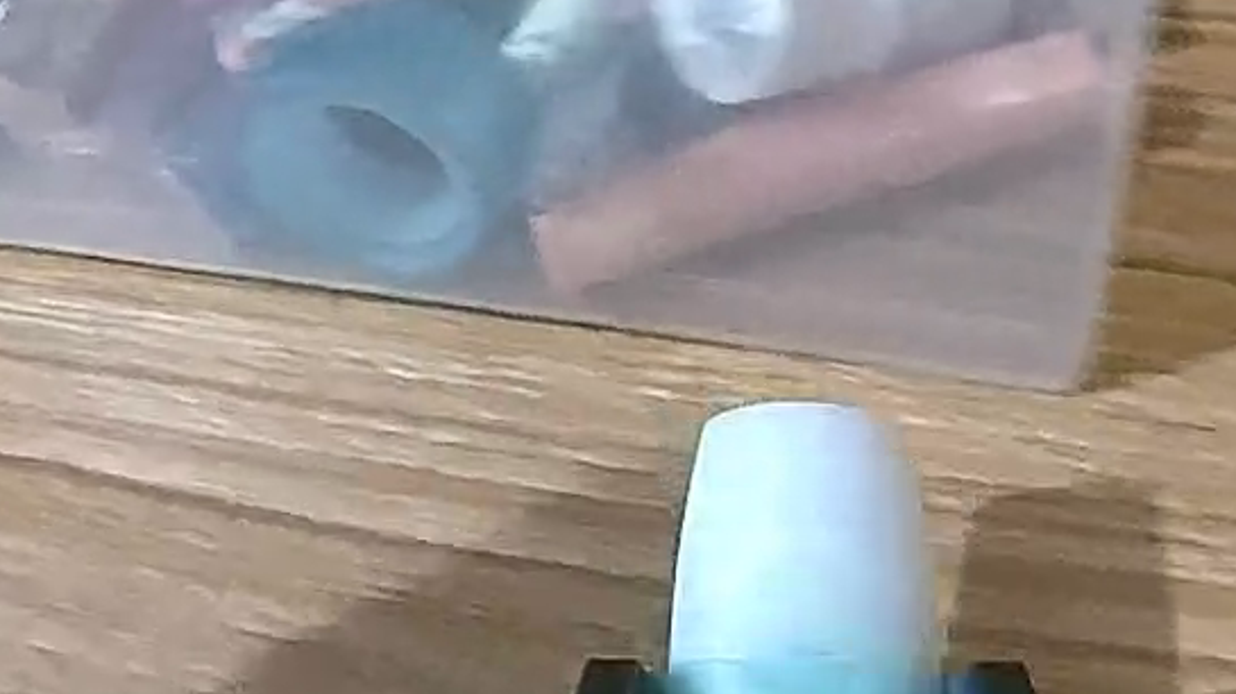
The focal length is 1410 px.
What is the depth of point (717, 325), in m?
0.187
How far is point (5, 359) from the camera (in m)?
0.202
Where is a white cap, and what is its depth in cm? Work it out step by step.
Position in the image: (797, 534)
Edge pixels: (681, 534), (924, 534)
Size in pixels = 924 - 681 = 243 px
Real size ≈ 2.3 cm
Distance from the camera = focal length × real size / size in pixels = 1410 × 2.3 / 243 = 13.3 cm
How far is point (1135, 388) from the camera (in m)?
0.180
